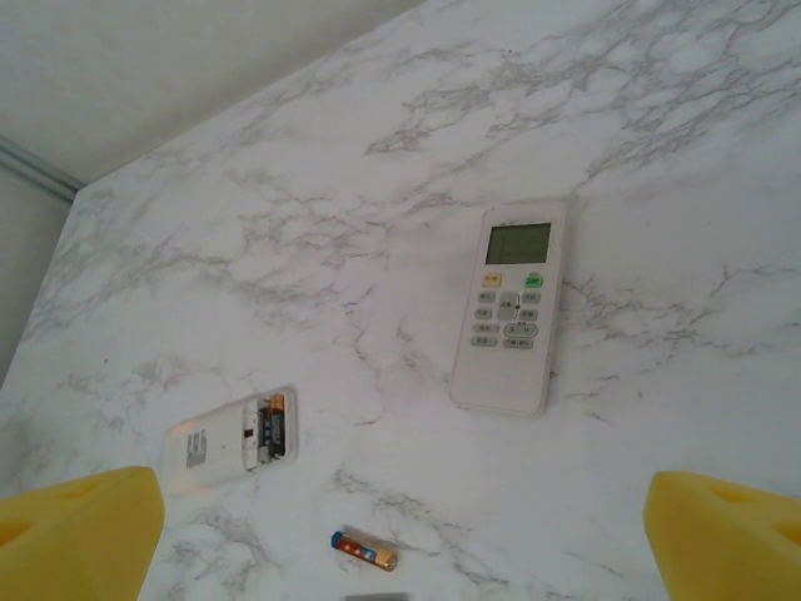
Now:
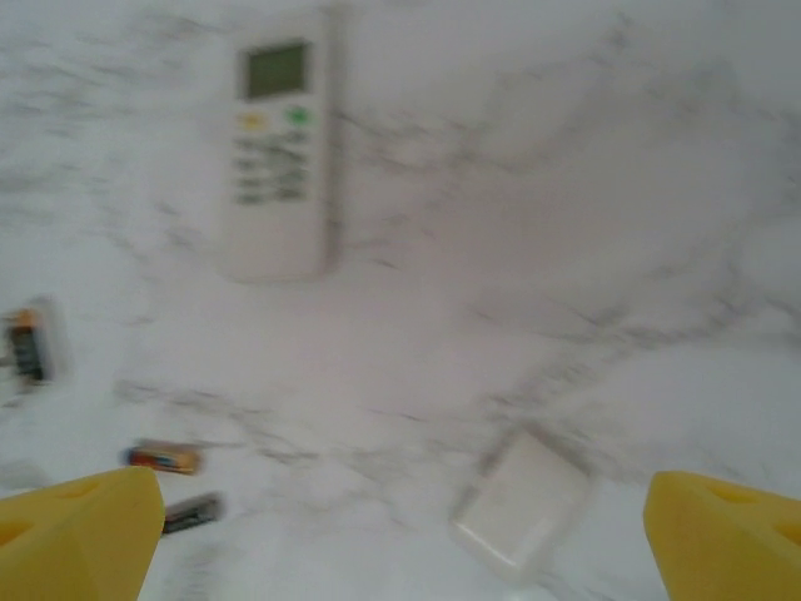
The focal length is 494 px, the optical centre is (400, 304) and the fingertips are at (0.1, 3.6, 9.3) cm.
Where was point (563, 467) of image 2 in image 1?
out of view
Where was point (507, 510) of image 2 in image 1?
out of view
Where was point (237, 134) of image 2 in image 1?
[476, 287]
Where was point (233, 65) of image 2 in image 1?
[484, 235]
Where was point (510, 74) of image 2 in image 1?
[735, 268]
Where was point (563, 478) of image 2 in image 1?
out of view
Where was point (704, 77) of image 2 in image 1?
out of view
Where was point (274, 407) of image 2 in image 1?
[473, 526]
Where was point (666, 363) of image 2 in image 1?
out of view
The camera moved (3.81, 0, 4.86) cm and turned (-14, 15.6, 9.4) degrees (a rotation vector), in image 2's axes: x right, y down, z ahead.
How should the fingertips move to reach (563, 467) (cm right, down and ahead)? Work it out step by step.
Match in image 1: out of view, so can't triangulate
Depth by eye ≈ 18.9 cm
Right of the camera = (x − centre x) × depth ÷ focal length = (563 − 400) × 18.9 ÷ 494 = 6.2 cm
Down from the camera = (y − centre y) × depth ÷ focal length = (467 − 304) × 18.9 ÷ 494 = 6.2 cm
From the fingertips = (right, down, depth) − fingertips = (6.2, 6.2, 18.9) − (0.1, 3.6, 9.3) = (6.1, 2.6, 9.6) cm
Between the fingers? no
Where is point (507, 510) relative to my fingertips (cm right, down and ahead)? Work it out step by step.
Match in image 1: out of view, so can't triangulate
Depth by eye ≈ 18.9 cm
Right of the camera = (x − centre x) × depth ÷ focal length = (507 − 400) × 18.9 ÷ 494 = 4.1 cm
Down from the camera = (y − centre y) × depth ÷ focal length = (510 − 304) × 18.9 ÷ 494 = 7.9 cm
From the fingertips = (right, down, depth) − fingertips = (4.1, 7.9, 18.9) − (0.1, 3.6, 9.3) = (4.0, 4.3, 9.6) cm
Between the fingers? no
